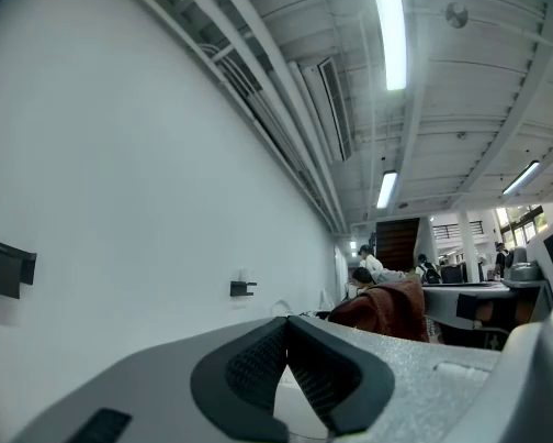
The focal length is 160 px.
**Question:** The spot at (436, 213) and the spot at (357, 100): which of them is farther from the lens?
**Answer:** the spot at (436, 213)

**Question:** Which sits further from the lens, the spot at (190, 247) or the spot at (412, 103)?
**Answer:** the spot at (412, 103)

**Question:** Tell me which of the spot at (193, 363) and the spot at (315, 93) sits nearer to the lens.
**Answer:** the spot at (193, 363)

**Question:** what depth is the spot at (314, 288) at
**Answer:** 2.65 metres

